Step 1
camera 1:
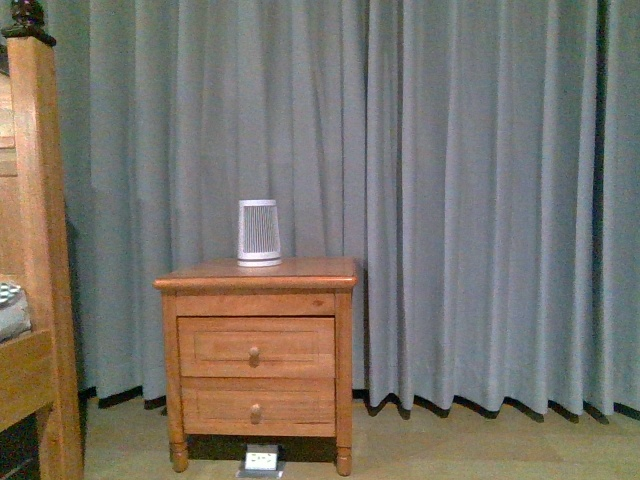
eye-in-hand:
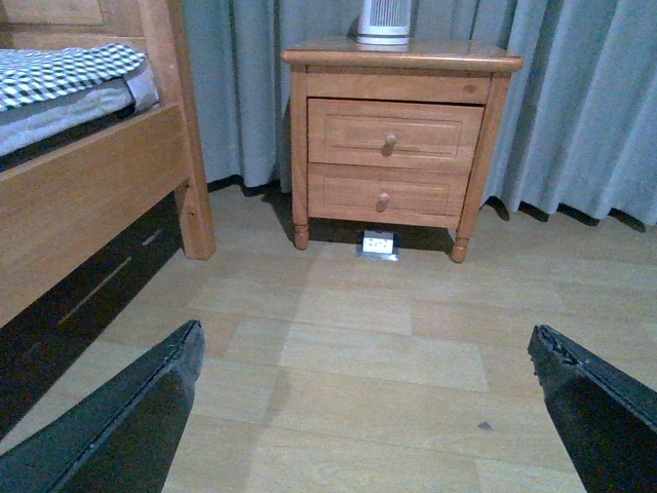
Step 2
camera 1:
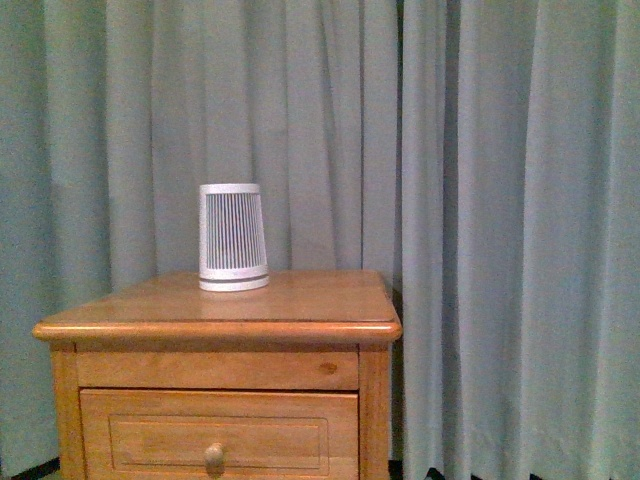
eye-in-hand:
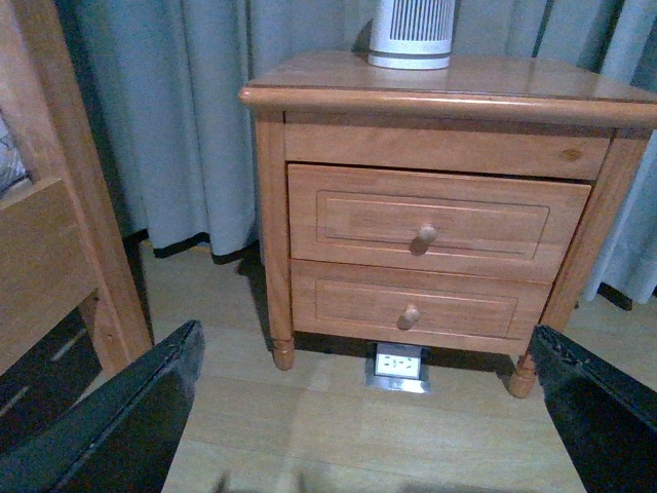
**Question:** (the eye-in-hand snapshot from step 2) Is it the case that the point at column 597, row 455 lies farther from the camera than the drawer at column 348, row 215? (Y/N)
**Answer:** N.

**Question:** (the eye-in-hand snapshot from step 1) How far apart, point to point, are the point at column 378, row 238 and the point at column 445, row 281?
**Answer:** About 21.3 cm.

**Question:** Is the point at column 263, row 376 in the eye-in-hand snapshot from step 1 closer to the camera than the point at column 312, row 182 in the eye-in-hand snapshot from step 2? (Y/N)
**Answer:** N.

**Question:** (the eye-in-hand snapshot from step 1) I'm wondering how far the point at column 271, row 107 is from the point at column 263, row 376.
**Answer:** About 75.0 cm.

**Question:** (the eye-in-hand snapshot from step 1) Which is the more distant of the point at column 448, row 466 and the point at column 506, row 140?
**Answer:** The point at column 506, row 140.

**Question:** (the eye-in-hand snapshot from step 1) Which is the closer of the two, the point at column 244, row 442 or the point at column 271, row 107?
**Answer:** The point at column 244, row 442.

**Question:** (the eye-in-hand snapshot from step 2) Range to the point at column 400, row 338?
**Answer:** About 64.4 cm.

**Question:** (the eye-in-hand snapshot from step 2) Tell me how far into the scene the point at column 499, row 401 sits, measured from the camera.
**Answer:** About 67.6 cm.

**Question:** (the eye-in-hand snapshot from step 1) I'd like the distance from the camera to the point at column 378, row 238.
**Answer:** About 109.6 cm.

